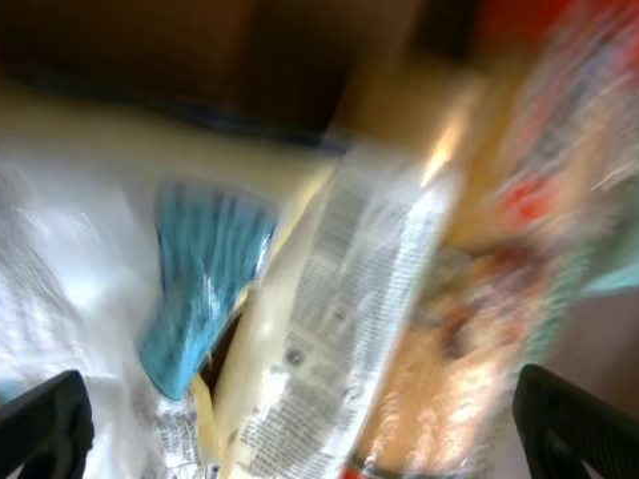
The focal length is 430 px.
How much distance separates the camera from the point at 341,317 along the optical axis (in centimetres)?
14.7

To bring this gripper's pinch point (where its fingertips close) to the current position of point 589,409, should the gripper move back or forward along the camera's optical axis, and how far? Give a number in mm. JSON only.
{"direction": "back", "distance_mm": 22}

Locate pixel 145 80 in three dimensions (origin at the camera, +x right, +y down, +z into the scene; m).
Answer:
(-0.058, -0.053, 0.143)

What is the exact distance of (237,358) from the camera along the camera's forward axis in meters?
0.159

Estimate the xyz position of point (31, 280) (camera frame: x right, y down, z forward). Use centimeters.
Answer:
(-10.4, 1.5, 15.1)

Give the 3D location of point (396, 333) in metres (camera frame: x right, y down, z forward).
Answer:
(0.027, 0.033, 0.155)

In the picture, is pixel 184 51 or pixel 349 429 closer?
pixel 184 51

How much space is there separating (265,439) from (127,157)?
4.61 inches

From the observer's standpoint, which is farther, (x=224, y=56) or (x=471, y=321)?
(x=471, y=321)

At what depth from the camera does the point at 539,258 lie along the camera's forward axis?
0.164 metres

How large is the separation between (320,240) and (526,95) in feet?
0.278

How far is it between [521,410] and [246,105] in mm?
125

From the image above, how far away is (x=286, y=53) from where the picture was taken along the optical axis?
0.498ft

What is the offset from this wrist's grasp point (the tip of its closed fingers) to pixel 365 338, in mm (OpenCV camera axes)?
(20, 0, 55)

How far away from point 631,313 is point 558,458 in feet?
0.683

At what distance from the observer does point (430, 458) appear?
188 millimetres

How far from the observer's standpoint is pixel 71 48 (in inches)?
5.28

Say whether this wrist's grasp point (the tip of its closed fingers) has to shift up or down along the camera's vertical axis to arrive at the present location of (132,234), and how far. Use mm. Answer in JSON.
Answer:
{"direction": "up", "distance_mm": 36}

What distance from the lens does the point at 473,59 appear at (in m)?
0.162

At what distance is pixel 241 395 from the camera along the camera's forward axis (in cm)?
16.1

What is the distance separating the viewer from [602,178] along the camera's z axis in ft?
0.532

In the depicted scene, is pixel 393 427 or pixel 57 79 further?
pixel 393 427

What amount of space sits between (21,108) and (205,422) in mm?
129

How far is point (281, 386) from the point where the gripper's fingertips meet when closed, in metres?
0.067
